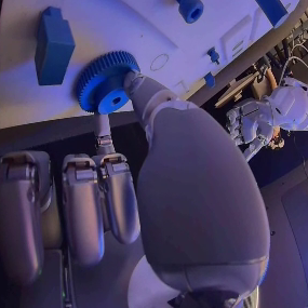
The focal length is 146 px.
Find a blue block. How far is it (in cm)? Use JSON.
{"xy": [53, 45], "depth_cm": 4.6}
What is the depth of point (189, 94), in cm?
35.2
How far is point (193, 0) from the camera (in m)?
0.062
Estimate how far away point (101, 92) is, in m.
0.111
